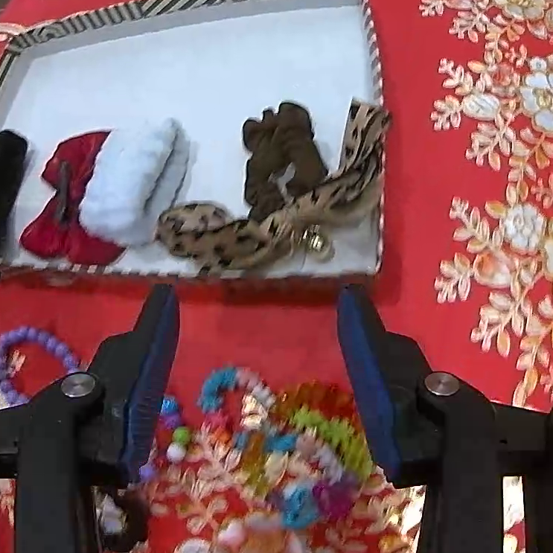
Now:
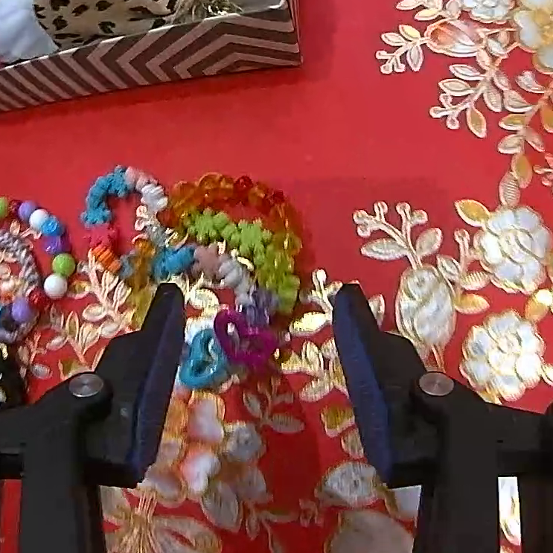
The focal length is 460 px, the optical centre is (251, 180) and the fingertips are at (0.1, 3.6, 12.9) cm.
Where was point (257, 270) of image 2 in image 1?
[345, 457]
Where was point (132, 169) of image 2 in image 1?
[242, 369]
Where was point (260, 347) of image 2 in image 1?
[338, 499]
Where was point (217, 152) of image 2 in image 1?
[311, 359]
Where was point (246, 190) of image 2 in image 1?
[336, 395]
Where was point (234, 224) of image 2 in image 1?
[326, 421]
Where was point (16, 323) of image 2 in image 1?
[141, 478]
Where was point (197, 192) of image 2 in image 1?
[298, 394]
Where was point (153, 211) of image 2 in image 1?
[262, 405]
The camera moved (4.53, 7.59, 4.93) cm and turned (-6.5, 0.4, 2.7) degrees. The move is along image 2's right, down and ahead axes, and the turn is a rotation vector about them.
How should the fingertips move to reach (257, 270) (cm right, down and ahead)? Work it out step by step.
Same point in image 1: (345, 457)
Lens distortion: too large to triangulate
Estimated depth ≈ 14.8 cm
Right of the camera = (x - centre x) * depth / focal length = (257 - 251) * 14.8 / 460 = 0.2 cm
Down from the camera = (y - centre y) * depth / focal length = (270 - 180) * 14.8 / 460 = 2.9 cm
Offset = (right, down, depth) - fingertips = (0.2, 2.9, 14.8) - (0.1, 3.6, 12.9) = (0.1, -0.7, 1.9) cm
Between the fingers? no
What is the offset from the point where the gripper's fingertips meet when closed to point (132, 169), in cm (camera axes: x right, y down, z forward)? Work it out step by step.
Same point in image 1: (242, 369)
Lens distortion: too large to triangulate
Estimated depth ≈ 17.7 cm
Right of the camera = (x - centre x) * depth / focal length = (132 - 251) * 17.7 / 460 = -4.6 cm
Down from the camera = (y - centre y) * depth / focal length = (169 - 180) * 17.7 / 460 = -0.4 cm
Offset = (right, down, depth) - fingertips = (-4.6, -0.4, 17.7) - (0.1, 3.6, 12.9) = (-4.7, -4.0, 4.8) cm
Between the fingers? no
